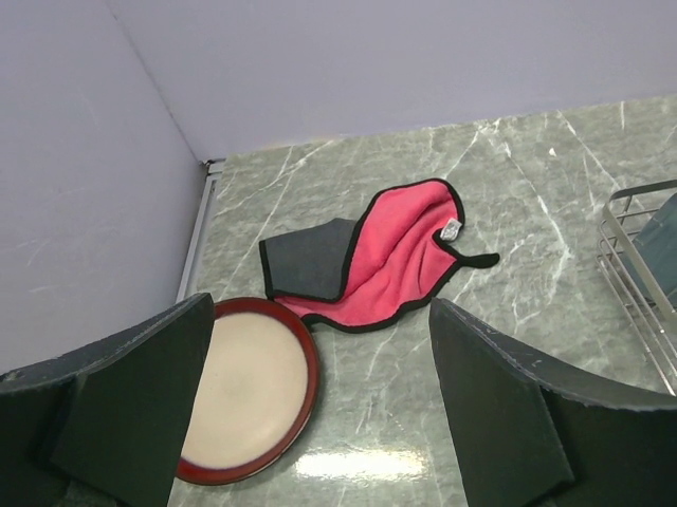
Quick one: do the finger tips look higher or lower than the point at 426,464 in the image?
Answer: Higher
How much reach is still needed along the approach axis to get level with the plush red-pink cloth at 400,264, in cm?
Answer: Approx. 23.3 centimetres
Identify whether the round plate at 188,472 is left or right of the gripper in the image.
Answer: Left
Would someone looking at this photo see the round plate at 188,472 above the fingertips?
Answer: No
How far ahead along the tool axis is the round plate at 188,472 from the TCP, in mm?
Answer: Approx. 9 millimetres
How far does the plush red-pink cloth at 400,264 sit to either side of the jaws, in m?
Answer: 0.080 metres to the right
